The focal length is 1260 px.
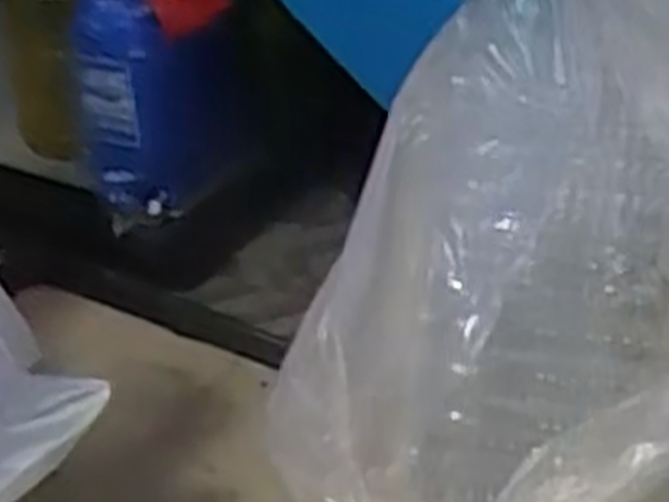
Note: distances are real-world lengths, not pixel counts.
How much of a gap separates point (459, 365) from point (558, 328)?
0.18 m

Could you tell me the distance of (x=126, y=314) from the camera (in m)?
2.44

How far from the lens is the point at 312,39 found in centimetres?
204.2

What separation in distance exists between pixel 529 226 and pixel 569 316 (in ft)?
0.37

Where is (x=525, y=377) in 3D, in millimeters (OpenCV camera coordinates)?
(162, 107, 1080)

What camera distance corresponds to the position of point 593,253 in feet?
3.74

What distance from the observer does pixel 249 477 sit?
77.87 inches

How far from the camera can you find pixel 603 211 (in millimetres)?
1150

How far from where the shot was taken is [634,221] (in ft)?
3.83

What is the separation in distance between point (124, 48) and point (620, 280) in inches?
55.75

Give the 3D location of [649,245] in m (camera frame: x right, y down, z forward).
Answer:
(0.291, -0.005, 1.186)

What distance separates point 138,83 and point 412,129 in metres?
1.27

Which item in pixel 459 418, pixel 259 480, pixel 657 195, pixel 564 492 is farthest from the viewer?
pixel 259 480

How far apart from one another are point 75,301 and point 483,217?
1.52m

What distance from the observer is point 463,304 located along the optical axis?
41.06 inches

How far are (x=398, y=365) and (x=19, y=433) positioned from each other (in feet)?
1.84

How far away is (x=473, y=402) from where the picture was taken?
104.0cm

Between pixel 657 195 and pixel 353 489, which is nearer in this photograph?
pixel 353 489

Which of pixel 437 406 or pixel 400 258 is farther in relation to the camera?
pixel 400 258

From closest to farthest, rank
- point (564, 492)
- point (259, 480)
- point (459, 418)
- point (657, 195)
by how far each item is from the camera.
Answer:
point (564, 492) < point (459, 418) < point (657, 195) < point (259, 480)

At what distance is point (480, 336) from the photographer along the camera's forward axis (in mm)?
1001

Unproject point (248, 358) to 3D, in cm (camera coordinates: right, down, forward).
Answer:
(-15.8, 19.7, 229.4)
